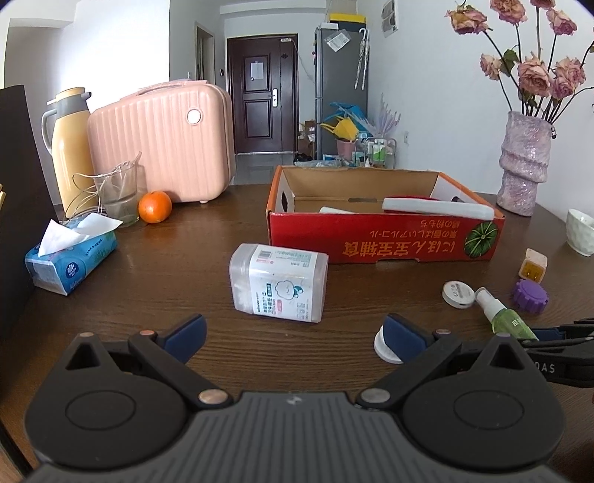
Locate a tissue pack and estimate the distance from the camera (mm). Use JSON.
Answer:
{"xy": [70, 256], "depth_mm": 281}

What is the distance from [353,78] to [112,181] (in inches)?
113.62

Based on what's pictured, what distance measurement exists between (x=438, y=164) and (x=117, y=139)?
146.3 centimetres

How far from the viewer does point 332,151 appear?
2.906 meters

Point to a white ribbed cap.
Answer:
[384, 347]

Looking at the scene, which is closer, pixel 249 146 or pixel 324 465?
pixel 324 465

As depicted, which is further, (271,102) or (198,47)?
(271,102)

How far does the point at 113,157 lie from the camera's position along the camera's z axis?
0.453 m

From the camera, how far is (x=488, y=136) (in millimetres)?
854

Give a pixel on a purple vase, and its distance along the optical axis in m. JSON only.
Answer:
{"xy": [524, 163], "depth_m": 0.445}

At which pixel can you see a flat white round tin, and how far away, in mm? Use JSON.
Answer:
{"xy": [458, 294], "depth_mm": 271}

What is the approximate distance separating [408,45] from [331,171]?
1.696m

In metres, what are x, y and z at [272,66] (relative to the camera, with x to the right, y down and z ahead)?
(-0.381, -3.000, 3.896)

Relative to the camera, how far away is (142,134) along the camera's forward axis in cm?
43.8

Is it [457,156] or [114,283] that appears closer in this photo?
[114,283]

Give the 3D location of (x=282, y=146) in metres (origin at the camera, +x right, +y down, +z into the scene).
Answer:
(-0.231, -1.759, 4.597)

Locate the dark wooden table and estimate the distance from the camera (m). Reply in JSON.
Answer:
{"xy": [178, 260], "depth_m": 0.356}

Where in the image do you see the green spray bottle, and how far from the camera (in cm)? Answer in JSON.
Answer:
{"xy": [502, 316], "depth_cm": 20.8}

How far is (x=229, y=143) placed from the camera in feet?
1.700

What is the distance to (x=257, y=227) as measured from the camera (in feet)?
1.440

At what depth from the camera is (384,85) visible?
81.07 inches

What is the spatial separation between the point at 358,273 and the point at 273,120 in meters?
4.615

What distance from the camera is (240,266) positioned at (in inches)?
9.30
